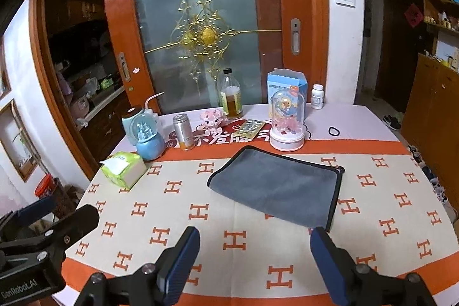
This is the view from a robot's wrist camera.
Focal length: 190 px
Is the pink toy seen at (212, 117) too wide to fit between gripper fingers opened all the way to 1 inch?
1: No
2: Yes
2: Yes
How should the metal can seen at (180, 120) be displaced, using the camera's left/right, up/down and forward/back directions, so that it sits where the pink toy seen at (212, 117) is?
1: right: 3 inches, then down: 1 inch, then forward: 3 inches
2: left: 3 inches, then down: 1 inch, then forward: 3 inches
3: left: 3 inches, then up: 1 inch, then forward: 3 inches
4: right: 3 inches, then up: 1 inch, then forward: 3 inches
4: right: 3 inches, then up: 1 inch, then forward: 3 inches
